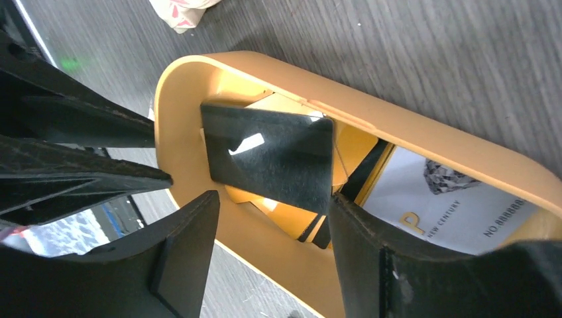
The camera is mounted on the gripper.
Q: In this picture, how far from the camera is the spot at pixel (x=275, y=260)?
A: That's 16.2 centimetres.
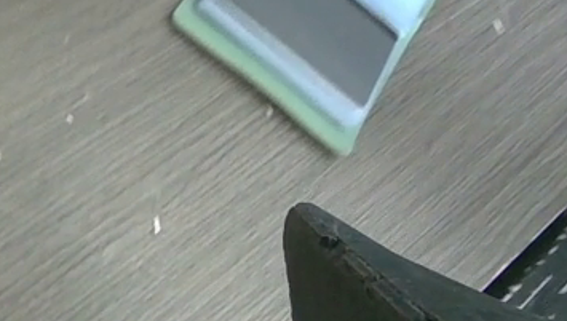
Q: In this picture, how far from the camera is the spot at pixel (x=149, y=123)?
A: That's 29.7 centimetres.
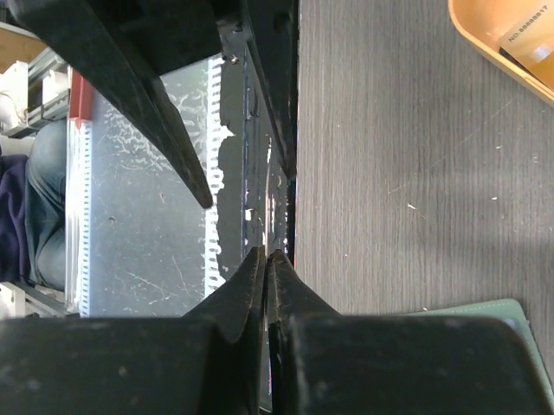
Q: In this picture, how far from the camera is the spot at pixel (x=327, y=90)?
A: That's 34.5 centimetres.
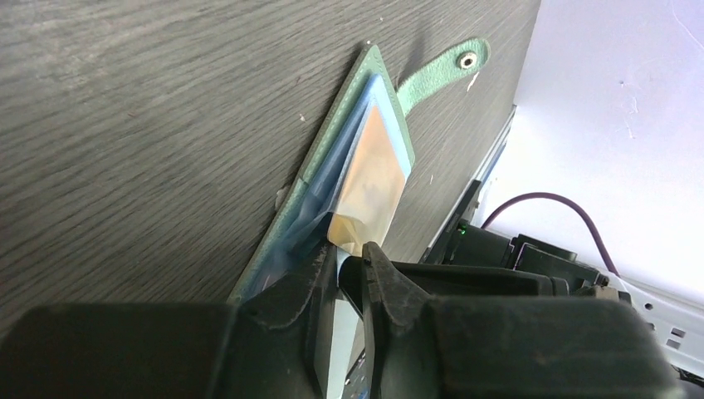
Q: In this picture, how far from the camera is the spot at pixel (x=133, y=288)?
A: That's 8.3 centimetres.
